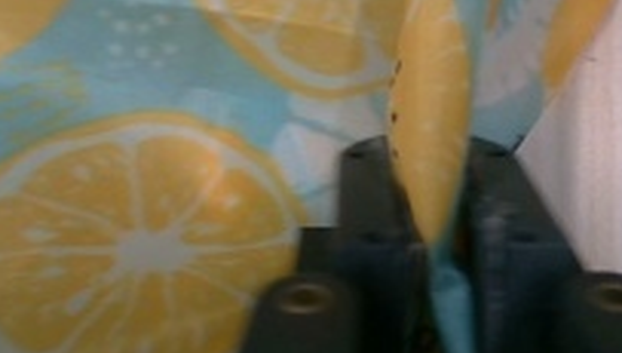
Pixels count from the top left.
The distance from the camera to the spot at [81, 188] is 0.131 m.
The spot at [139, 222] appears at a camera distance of 0.128 m.
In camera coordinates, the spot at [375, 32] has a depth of 0.130 m.
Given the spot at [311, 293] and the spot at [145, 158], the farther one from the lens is the spot at [145, 158].
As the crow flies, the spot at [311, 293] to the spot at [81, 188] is 0.072 m.
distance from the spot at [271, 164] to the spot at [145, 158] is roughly 0.025 m
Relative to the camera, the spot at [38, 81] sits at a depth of 0.138 m.
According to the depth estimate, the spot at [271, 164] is 0.128 m from the camera.
